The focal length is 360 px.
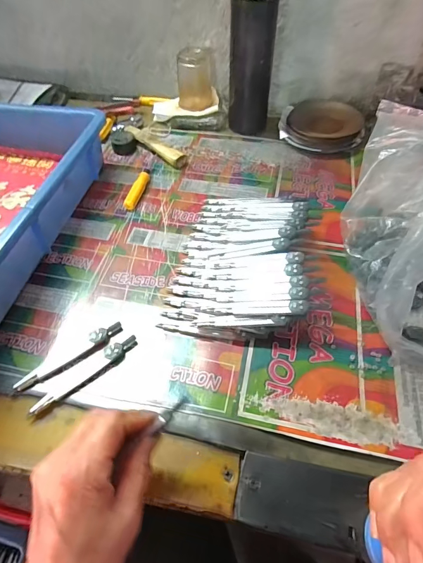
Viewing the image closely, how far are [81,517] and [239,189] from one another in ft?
1.393

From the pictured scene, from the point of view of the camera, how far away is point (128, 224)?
1.548ft

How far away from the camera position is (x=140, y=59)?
0.628 meters

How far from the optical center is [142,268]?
1.397 feet

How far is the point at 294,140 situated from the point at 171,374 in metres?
0.430

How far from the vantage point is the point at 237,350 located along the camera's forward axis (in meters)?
0.356

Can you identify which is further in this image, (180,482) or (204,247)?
(204,247)

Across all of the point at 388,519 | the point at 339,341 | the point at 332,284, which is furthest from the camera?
the point at 332,284

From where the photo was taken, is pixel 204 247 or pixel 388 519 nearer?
pixel 388 519

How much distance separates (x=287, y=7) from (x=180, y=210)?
34.9 centimetres

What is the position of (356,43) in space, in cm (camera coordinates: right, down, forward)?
(22.2, -36.6, 55.5)

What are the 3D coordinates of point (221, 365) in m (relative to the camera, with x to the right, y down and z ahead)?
(0.010, 0.081, 0.344)

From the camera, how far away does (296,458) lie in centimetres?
29.2

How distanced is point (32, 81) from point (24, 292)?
0.504 m

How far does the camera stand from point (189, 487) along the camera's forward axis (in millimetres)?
282

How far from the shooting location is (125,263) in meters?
0.430

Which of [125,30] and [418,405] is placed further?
[125,30]

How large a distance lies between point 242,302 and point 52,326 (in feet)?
0.652

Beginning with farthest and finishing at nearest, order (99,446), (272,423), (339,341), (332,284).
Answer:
(332,284) > (339,341) > (272,423) > (99,446)

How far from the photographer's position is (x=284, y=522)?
0.855ft

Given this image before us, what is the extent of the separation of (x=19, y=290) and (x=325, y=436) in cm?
33.8

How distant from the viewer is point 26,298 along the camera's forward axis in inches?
15.49

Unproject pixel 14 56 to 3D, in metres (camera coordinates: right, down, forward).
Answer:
(-0.360, -0.412, 0.660)
